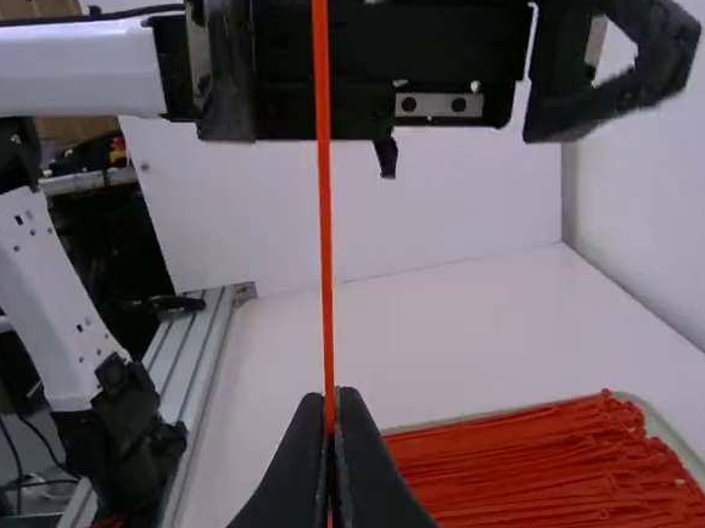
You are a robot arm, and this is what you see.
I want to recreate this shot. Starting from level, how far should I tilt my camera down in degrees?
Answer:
approximately 27°
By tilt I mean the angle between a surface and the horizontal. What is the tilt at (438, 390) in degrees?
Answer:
approximately 0°
